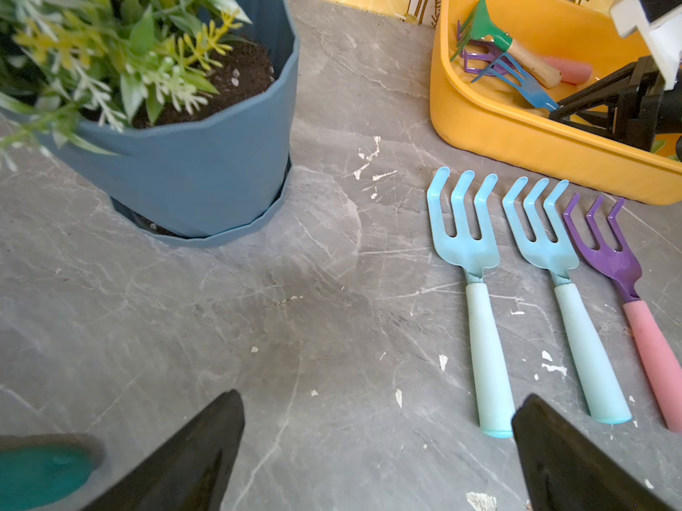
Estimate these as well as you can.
Q1. Please say if the purple fork at pixel (616, 263) is on the left or right of the tool. Answer in JSON.
A1. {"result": "right"}

Q2. What's the distance from my viewpoint to the purple fork at pixel (616, 263) (centimetres)? Answer in JSON.
A2. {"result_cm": 29.4}

Q3. Sideways, where's the blue hand rake at pixel (475, 254) compared to the fingertips (centimetres)? Answer in JSON. Positive means right.
A3. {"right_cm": 9.3}

